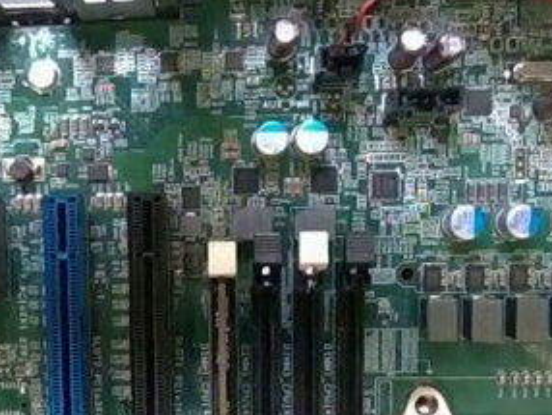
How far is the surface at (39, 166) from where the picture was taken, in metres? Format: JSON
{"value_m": 0.186}
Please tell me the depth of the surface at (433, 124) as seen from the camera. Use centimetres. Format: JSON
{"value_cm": 19.4}
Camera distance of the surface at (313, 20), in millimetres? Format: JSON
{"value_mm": 193}
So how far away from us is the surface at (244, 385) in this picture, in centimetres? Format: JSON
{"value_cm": 18.6}
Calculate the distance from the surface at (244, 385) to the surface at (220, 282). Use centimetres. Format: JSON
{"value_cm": 2.9}
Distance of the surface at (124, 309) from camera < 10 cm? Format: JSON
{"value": false}
